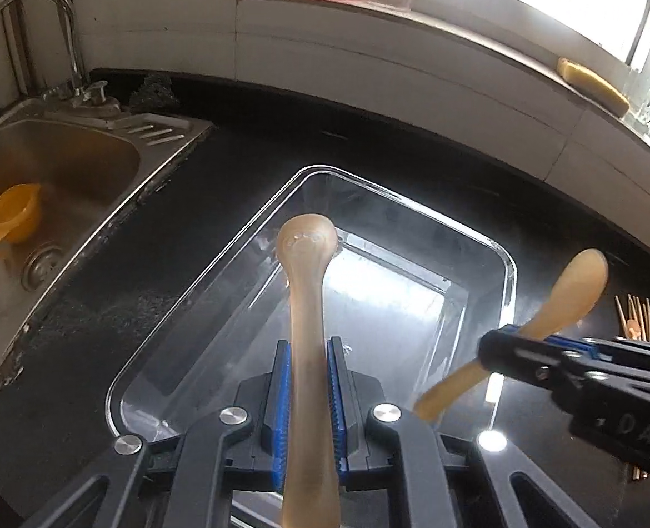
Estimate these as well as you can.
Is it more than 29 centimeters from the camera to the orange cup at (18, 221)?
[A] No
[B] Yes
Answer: B
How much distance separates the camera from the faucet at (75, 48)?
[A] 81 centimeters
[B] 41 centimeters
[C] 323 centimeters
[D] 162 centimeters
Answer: B
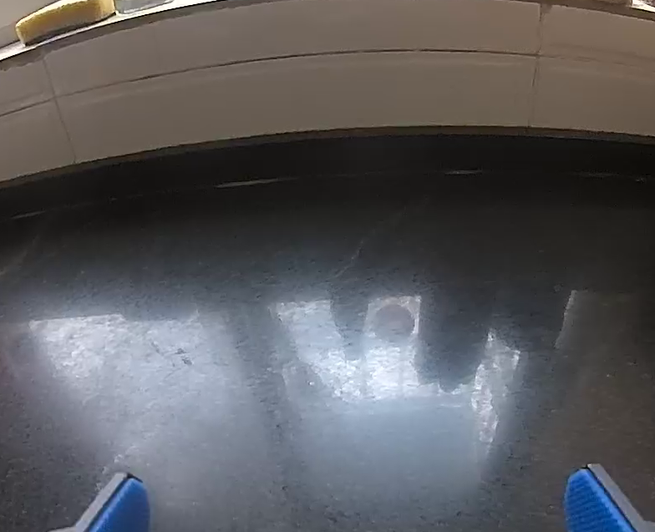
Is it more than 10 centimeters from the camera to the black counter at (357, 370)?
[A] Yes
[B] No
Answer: A
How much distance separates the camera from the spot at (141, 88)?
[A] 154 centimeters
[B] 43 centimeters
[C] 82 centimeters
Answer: B
